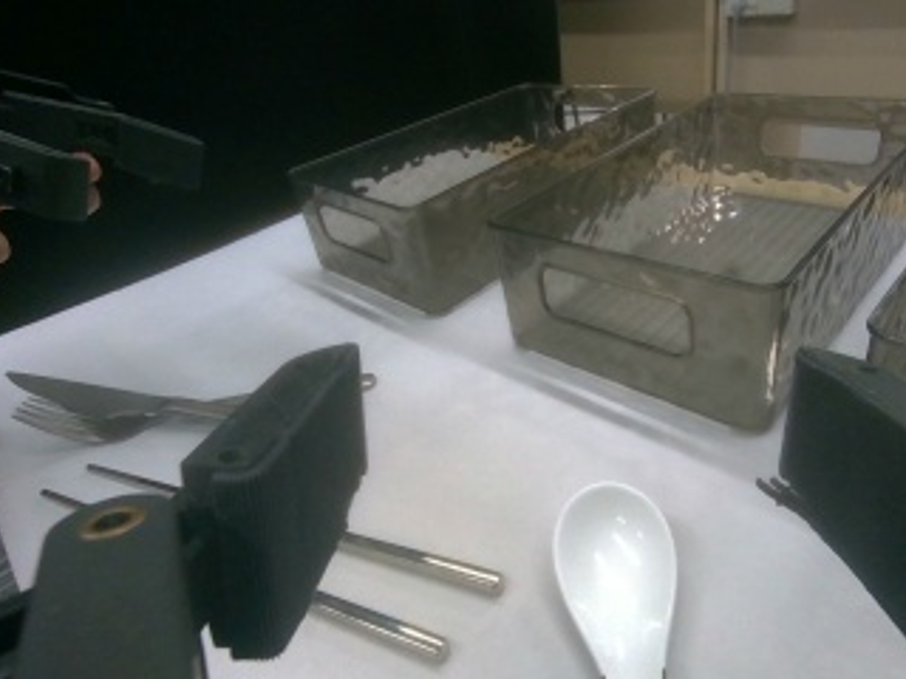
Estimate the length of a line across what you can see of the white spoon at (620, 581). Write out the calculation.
True size ≈ 3.9 cm
Opposite edges: (559, 581), (675, 581)
Apparent size = 675 - 559 = 116 px
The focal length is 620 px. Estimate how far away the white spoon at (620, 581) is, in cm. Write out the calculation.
Depth = focal length · true size / apparent size = 620 · 3.9 / 116 = 20.8 cm
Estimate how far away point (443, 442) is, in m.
0.298
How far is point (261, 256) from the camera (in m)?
0.519
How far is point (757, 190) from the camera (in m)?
0.475
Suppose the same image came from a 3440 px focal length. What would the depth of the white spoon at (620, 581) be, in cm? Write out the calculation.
Depth = focal length · true size / apparent size = 3440 · 3.9 / 116 = 115.7 cm
